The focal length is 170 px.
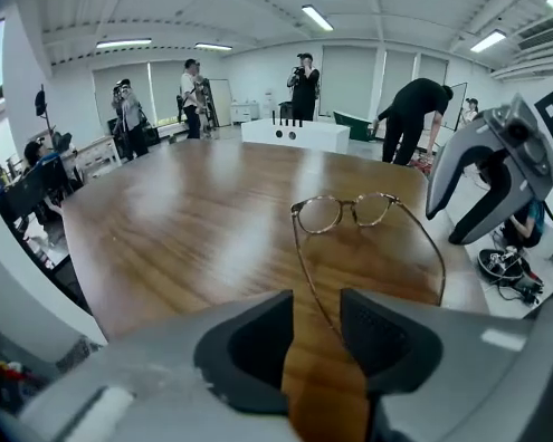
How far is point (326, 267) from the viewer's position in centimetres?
16.8

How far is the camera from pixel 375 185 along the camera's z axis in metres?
0.30

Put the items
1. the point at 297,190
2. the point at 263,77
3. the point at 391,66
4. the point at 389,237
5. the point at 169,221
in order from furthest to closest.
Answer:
the point at 263,77 > the point at 391,66 > the point at 297,190 > the point at 169,221 > the point at 389,237

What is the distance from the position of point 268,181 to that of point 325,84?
4.87 meters

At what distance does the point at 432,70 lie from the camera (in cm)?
192.0

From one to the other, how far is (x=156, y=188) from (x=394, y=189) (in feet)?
1.67

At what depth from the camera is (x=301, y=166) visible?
15.30 inches

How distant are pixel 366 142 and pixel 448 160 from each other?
4505mm

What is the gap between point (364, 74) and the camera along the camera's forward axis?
2860 mm

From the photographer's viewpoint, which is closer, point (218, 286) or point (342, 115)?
point (218, 286)

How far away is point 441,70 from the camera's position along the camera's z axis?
1788 mm

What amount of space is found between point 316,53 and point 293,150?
15.997 ft

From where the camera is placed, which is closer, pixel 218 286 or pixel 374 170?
pixel 218 286

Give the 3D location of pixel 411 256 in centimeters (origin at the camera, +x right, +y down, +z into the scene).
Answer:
(15.9, 4.7, 16.2)

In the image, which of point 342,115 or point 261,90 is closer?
point 342,115

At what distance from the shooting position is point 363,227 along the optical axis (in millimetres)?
210

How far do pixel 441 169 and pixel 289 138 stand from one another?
2181mm

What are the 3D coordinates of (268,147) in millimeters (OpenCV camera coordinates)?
(-31, -240, 530)

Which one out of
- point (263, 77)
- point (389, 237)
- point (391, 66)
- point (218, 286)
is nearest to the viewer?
point (218, 286)

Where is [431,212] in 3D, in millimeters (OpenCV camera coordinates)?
(146, -5, 119)

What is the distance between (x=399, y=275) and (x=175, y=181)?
1.448 ft

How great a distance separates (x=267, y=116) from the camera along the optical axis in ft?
15.51

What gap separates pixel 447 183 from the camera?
0.340 feet
